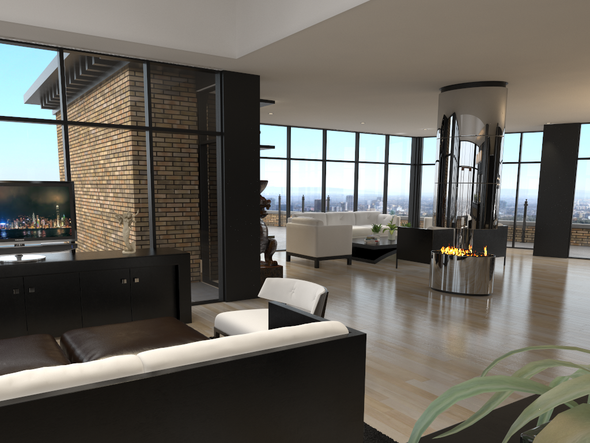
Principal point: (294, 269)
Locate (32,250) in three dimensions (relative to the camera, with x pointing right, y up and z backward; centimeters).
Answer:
(-241, 19, -467)

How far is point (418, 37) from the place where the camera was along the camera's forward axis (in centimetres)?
452

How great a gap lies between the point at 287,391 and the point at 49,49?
4.52m

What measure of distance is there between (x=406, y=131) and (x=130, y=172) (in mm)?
8237

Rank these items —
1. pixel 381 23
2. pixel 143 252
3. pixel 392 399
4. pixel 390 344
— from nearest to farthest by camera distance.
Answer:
pixel 392 399 < pixel 381 23 < pixel 390 344 < pixel 143 252

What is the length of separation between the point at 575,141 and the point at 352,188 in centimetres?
480

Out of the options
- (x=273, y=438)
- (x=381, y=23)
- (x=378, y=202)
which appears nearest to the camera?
(x=273, y=438)

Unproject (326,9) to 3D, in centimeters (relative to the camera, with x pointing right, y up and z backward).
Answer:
(25, 207, -404)

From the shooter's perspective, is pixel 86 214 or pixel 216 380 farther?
pixel 86 214

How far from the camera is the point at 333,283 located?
299 inches

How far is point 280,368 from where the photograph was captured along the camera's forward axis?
211 centimetres

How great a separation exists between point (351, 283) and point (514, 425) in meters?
7.24

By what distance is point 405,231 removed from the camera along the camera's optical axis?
28.9 feet

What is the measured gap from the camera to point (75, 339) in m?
3.22

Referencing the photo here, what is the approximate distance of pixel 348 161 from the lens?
39.8ft

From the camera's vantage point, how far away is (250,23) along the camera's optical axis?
16.5ft

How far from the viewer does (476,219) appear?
21.7 ft

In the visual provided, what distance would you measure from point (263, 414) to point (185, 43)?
4182 mm

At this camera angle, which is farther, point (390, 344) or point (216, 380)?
point (390, 344)

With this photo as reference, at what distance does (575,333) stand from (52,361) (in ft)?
15.4

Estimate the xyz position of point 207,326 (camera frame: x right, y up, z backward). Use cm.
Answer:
(-89, -58, -519)

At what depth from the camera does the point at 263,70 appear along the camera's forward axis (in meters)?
5.87

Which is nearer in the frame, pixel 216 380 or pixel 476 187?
pixel 216 380
